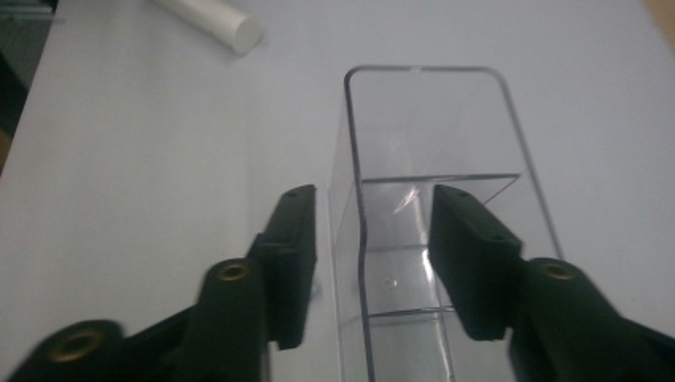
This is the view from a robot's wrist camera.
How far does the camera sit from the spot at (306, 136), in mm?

approx. 232mm

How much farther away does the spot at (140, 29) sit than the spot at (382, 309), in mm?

approx. 60mm

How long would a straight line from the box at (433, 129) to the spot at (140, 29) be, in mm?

approx. 226mm

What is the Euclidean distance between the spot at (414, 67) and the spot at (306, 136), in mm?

approx. 105mm

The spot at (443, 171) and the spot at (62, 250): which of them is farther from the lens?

the spot at (443, 171)

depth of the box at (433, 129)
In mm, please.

approx. 245mm

